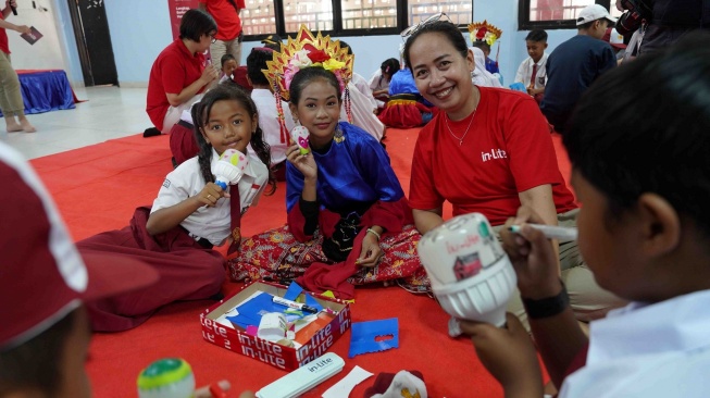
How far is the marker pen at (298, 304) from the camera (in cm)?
182.7
